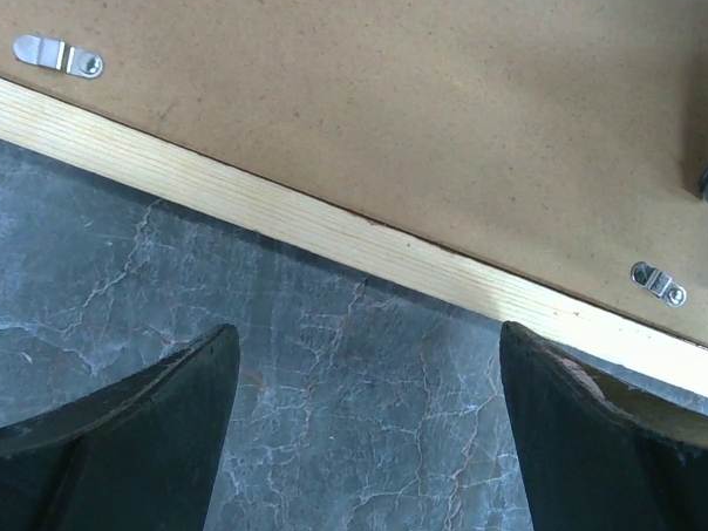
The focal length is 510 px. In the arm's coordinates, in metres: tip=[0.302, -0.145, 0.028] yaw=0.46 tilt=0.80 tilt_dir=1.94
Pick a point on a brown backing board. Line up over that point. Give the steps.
Brown backing board: at (509, 117)
Spot straight below the gripper: (362, 322)
Gap right in the image ≈ 0.046 m
Gap up in the image ≈ 0.066 m
Image right, in the arm's axes = (cos(yaw), sin(yaw)) = (cos(0.46), sin(0.46)) = (0.896, 0.444)
Image up, in the arm's axes = (-sin(yaw), cos(yaw)) = (-0.444, 0.896)
Move = gap right × image right + gap up × image up = 0.046 × (0.896, 0.444) + 0.066 × (-0.444, 0.896) = (0.012, 0.080) m
Target = tip + move = (0.302, -0.145) + (0.012, 0.080) = (0.314, -0.065) m
Length of the move = √(0.012² + 0.080²) = 0.081 m
Lined up before moving (within 0.02 m)? 0.081 ≥ 0.02, so no
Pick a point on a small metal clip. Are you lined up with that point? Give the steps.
Small metal clip: at (39, 50)
Spot straight below the gripper: (362, 322)
Gap right in the image ≈ -0.089 m
Gap up in the image ≈ 0.081 m
Image right, in the arm's axes = (cos(yaw), sin(yaw)) = (cos(0.46), sin(0.46)) = (0.896, 0.444)
Image up, in the arm's axes = (-sin(yaw), cos(yaw)) = (-0.444, 0.896)
Move = gap right × image right + gap up × image up = -0.089 × (0.896, 0.444) + 0.081 × (-0.444, 0.896) = (-0.116, 0.033) m
Target = tip + move = (0.302, -0.145) + (-0.116, 0.033) = (0.186, -0.112) m
Length of the move = √((-0.116)² + 0.033²) = 0.121 m
Lined up (within 0.02 m)? 0.121 ≥ 0.02, so no
